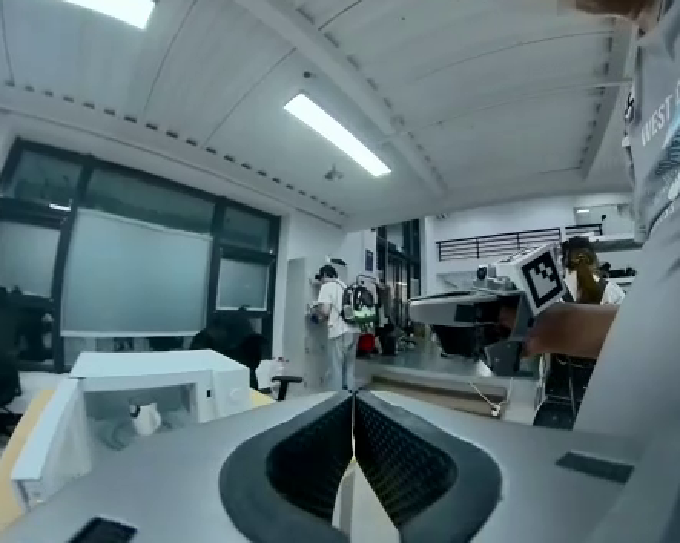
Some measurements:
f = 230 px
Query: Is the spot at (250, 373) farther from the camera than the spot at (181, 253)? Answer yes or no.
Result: No
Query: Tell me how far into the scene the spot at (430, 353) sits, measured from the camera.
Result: From the lens, the spot at (430, 353) is about 4.43 metres away.
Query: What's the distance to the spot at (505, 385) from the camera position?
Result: The depth at the spot at (505, 385) is 2.41 metres.
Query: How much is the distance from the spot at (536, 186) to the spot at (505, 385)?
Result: Measured in 3D, the distance from the spot at (536, 186) to the spot at (505, 385) is 2.69 metres.
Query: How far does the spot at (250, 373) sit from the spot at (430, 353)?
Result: Going straight from the spot at (430, 353) to the spot at (250, 373) covers 3.92 metres.
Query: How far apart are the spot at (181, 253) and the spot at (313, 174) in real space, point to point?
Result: In the real scene, the spot at (181, 253) and the spot at (313, 174) are separated by 2.01 metres, point to point.
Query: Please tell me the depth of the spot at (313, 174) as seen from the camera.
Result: The camera is separated from the spot at (313, 174) by 3.05 metres.
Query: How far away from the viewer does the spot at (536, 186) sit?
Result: The depth of the spot at (536, 186) is 2.39 metres.
